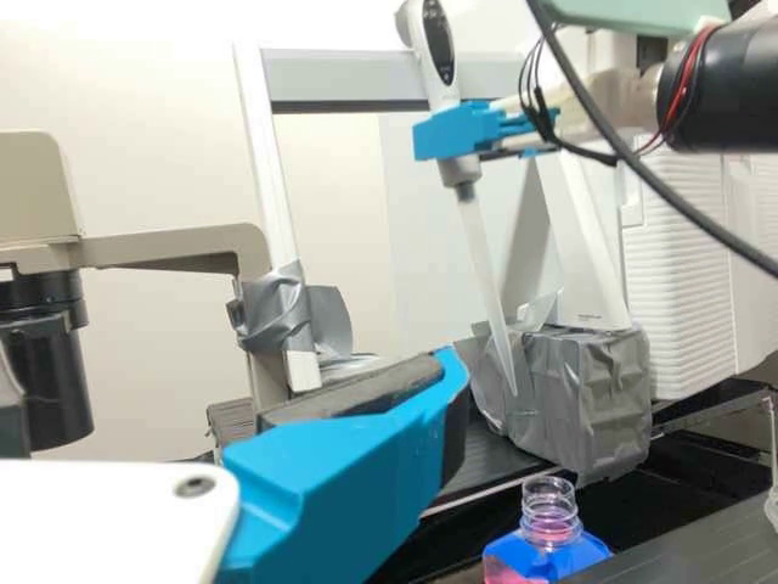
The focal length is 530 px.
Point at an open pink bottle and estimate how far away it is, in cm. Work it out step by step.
Pixel: (547, 535)
Opposite edges: (483, 557), (577, 515)
Span in the image = sqrt((577 - 483)**2 + (557 - 515)**2) = 103 px
True span ~ 7.4 cm
Distance from the camera = focal length * true span / span in the image = 530 * 7.4 / 103 = 38.1 cm
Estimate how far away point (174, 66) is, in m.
1.046
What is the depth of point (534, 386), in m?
0.488
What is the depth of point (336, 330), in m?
0.361
